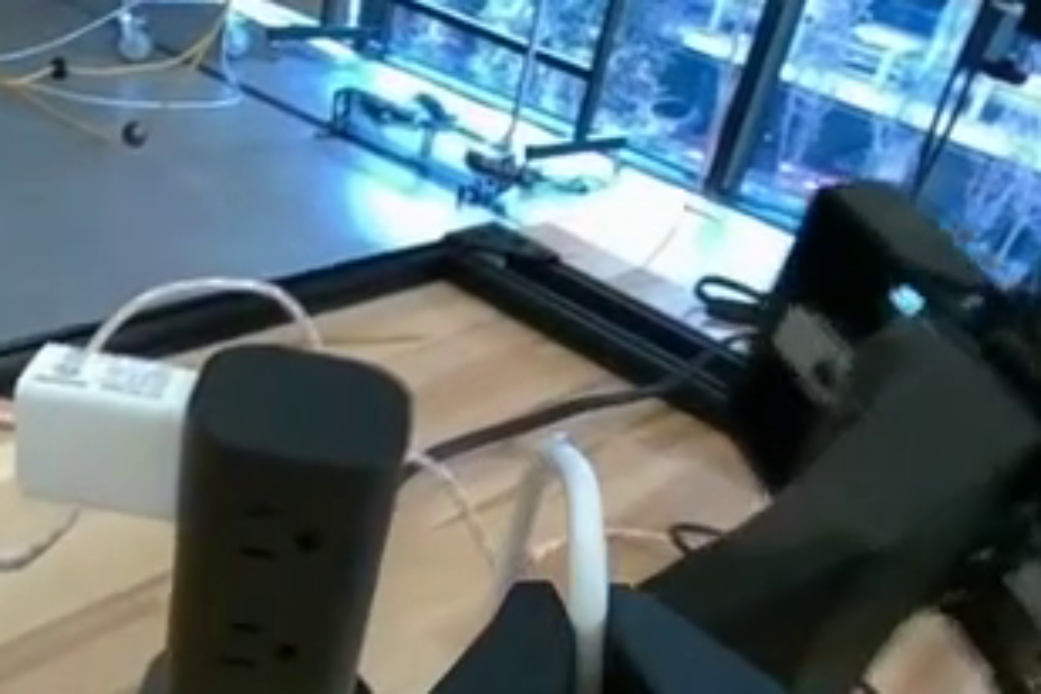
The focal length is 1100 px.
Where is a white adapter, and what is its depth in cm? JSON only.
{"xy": [112, 419], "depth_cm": 30.0}
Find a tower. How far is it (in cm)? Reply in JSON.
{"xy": [281, 567], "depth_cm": 29.7}
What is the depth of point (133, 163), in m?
3.137
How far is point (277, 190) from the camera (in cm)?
318.0
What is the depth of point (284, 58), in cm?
396.7
